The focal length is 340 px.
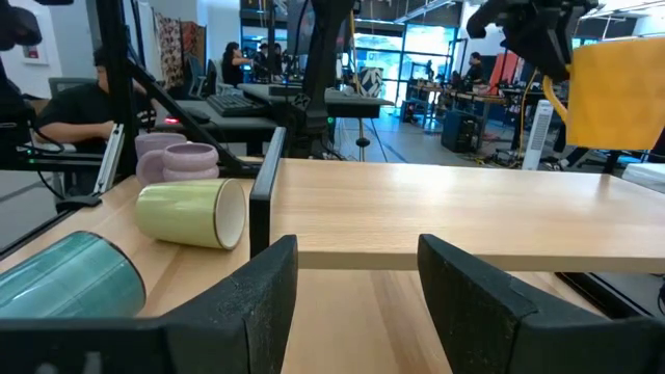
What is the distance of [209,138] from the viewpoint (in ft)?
2.298

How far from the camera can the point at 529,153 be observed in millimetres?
2889

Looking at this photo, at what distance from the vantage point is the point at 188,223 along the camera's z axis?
1.396 feet

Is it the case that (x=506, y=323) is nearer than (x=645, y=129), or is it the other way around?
(x=506, y=323)

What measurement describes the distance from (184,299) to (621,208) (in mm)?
437

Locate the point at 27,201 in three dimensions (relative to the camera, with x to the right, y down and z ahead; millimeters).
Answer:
(-626, 27, 690)

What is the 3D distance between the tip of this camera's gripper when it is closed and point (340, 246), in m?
0.097

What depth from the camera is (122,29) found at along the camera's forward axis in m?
0.594

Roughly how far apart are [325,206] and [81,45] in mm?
3741

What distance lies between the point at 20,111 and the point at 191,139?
333 millimetres

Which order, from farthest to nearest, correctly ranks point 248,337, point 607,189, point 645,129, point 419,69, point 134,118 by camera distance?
point 419,69 → point 134,118 → point 607,189 → point 645,129 → point 248,337

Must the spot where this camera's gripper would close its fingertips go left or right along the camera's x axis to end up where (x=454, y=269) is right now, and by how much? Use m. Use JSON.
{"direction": "right", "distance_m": 0.019}

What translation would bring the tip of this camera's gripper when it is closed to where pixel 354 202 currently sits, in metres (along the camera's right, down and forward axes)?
(0.008, -0.008, 0.155)

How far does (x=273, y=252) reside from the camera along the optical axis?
89 mm

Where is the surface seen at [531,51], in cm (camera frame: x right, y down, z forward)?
(23.3, -15.9, 38.7)

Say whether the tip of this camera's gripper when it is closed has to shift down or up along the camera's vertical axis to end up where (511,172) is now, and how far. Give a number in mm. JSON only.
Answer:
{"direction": "up", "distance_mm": 36}

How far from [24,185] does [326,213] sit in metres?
0.806

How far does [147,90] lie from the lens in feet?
2.089

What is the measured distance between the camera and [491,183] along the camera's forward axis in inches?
13.27

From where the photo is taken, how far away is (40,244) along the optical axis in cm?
43.8

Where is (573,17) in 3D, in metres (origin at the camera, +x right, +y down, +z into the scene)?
(0.285, -0.201, 0.391)

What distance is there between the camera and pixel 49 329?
0.034 metres

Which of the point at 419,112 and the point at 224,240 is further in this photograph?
the point at 419,112

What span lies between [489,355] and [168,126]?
746mm

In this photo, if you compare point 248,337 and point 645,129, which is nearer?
point 248,337

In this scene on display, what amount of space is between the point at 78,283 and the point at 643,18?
4954mm

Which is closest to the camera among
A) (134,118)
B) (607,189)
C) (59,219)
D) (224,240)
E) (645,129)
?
(645,129)
